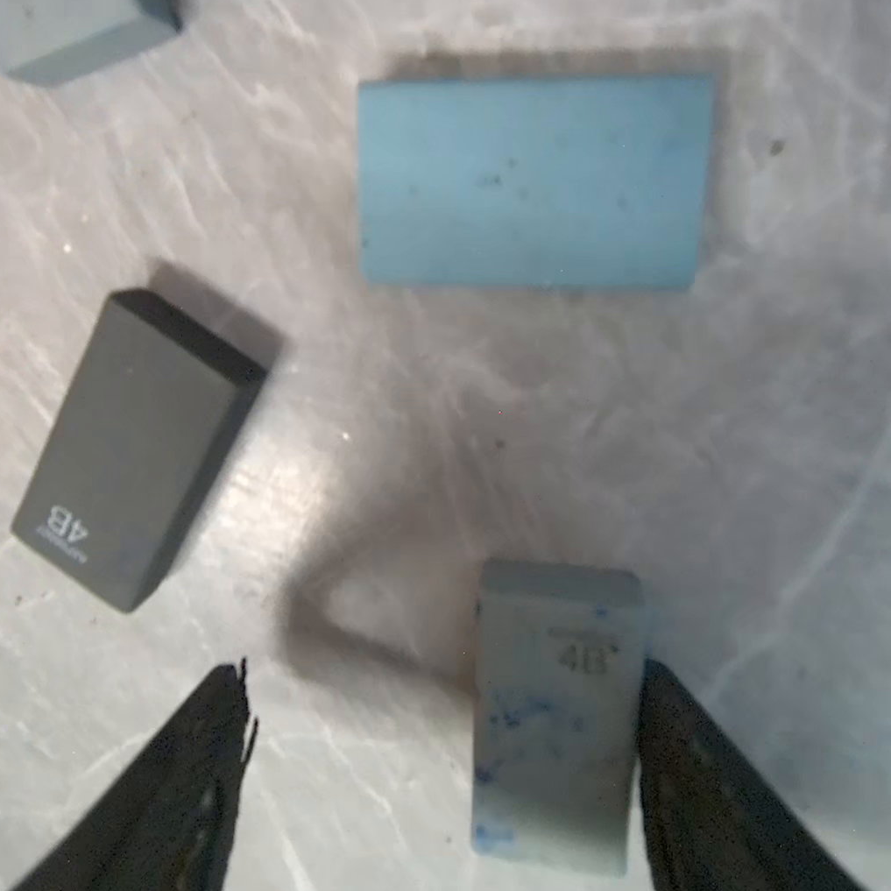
[request] Which side of the black eraser near (138, 450), left or right in the camera view, faces away from the grey eraser near (555, 713)?
[reply] Left.
[request] Which direction, right or left as seen in the image, should the grey eraser near (555, 713) be nudged to get it closer to the black eraser near (138, 450)?
[reply] Left.
